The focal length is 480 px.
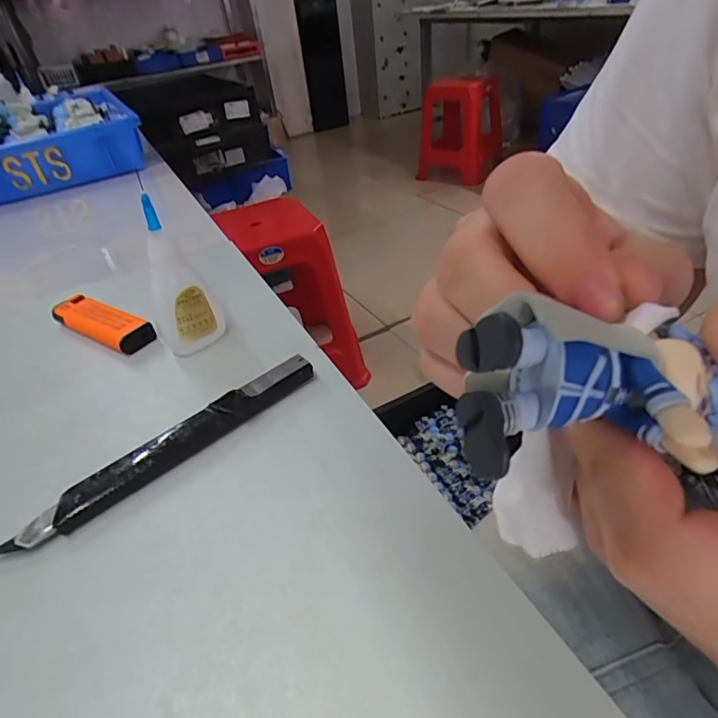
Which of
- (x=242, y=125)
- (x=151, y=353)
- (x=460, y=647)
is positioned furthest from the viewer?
(x=242, y=125)

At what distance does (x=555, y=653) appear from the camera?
136mm

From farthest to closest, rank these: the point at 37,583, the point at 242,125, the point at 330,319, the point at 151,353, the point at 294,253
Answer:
1. the point at 242,125
2. the point at 330,319
3. the point at 294,253
4. the point at 151,353
5. the point at 37,583

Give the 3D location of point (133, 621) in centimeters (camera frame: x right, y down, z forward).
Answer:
(-7.4, 8.6, 15.6)

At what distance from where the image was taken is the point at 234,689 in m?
0.138

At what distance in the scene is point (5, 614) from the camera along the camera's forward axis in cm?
16.3

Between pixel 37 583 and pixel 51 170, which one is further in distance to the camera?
pixel 51 170

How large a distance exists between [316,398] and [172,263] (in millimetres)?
104

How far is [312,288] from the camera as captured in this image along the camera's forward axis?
3.959 ft

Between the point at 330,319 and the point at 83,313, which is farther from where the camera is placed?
the point at 330,319

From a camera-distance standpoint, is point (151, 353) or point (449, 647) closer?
point (449, 647)

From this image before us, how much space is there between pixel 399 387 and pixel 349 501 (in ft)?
3.881

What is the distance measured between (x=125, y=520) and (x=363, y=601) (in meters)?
0.100

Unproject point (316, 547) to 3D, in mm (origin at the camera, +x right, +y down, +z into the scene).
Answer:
(-15, 67, 169)

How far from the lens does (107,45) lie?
2.270 metres

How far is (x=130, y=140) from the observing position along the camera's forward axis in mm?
563

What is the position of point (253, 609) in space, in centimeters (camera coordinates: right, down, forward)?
(-3.4, 8.2, 15.5)

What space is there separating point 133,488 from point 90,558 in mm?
29

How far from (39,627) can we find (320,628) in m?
0.095

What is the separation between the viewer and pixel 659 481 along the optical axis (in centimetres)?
9.0

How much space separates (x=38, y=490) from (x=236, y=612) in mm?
115

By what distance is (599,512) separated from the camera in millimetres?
95

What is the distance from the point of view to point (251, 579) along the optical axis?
0.535 ft
